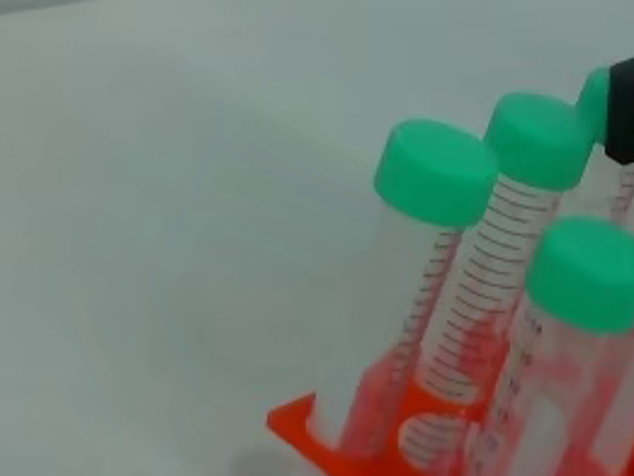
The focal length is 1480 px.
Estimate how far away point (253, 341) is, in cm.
40.9
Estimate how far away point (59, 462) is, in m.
0.344
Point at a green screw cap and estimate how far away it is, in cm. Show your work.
Location: (436, 176)
Edge pixels: (382, 153), (489, 193)
Apparent span = √((489 - 382)² + (193 - 153)²) = 114 px
True span ≈ 2.0 cm
Depth = focal length × true span / apparent span = 1480 × 2.0 / 114 = 26.0 cm
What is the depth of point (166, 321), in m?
0.405
